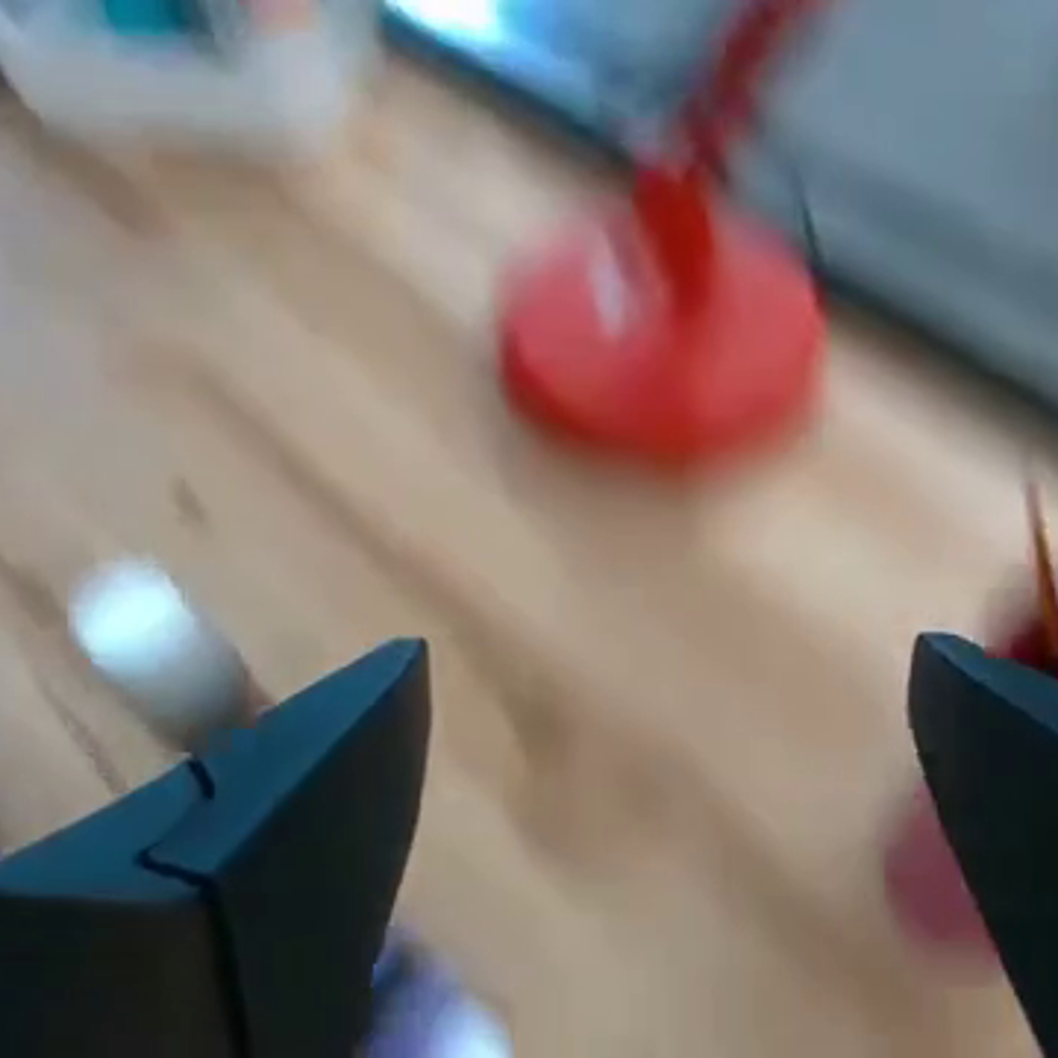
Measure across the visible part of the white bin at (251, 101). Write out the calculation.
Actual size ≈ 18.6 cm
Opposite edges: (7, 80), (360, 80)
Size in the image = 360 − 7 = 353 px
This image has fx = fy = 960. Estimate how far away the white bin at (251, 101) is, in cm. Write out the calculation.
Distance = focal length × actual size / size in the image = 960 × 18.6 / 353 = 50.6 cm
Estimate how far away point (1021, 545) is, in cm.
37.9
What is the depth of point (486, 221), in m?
0.495
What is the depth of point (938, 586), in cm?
36.9
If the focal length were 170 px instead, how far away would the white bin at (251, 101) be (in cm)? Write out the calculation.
Distance = focal length × actual size / size in the image = 170 × 18.6 / 353 = 9.0 cm
